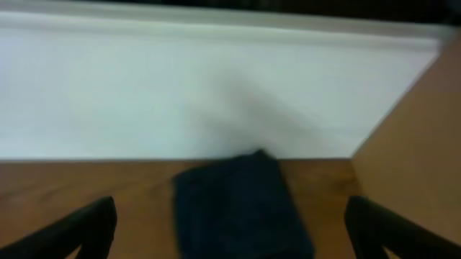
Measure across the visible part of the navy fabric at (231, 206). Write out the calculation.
Physical size ~ 26.0 cm
Endpoints: (174, 209), (293, 204)
Size in pixels = sqrt((293 - 174)**2 + (209 - 204)**2) = 119 px
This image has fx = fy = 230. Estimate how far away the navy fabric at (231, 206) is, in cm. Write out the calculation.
Depth = focal length * physical size / size in pixels = 230 * 26.0 / 119 = 50.3 cm
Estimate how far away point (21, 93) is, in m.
0.425
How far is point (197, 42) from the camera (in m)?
0.381
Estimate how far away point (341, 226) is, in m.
0.556
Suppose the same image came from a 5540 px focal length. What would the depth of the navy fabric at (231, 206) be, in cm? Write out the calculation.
Depth = focal length * physical size / size in pixels = 5540 * 26.0 / 119 = 1210.4 cm
